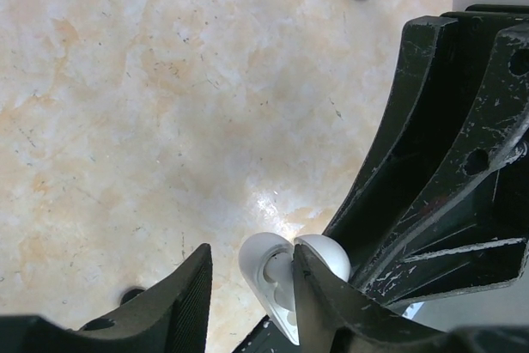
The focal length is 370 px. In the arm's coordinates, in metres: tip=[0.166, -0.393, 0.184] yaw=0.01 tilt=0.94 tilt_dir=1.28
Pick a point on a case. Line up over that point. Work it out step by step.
Case: at (274, 275)
Going straight down, the gripper lands at: (244, 251)
Offset right in the image ≈ 0.009 m
Offset up in the image ≈ -0.009 m
Image right, in the arm's axes = (cos(yaw), sin(yaw)) = (cos(0.01), sin(0.01)) = (1.000, 0.010)
Image up, in the arm's axes = (-sin(yaw), cos(yaw)) = (-0.010, 1.000)
Move = offset right * image right + offset up * image up = 0.009 * (1.000, 0.010) + (-0.009) * (-0.010, 1.000) = (0.009, -0.009) m
New position = tip + move = (0.166, -0.393) + (0.009, -0.009) = (0.175, -0.402) m
Length of the move = sqrt(0.009^2 + (-0.009)^2) = 0.013 m
Lined up before moving (within 0.02 m)? 0.013 < 0.02, so yes
